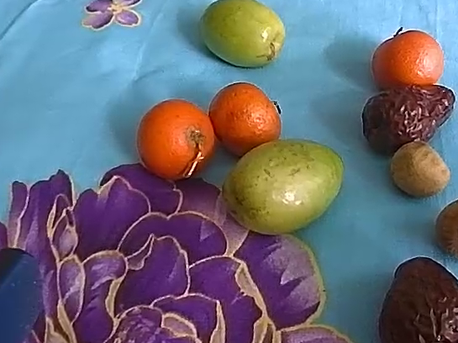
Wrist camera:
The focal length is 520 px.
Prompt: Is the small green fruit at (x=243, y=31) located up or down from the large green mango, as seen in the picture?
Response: Up.

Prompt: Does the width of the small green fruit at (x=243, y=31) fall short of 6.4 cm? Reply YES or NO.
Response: YES.

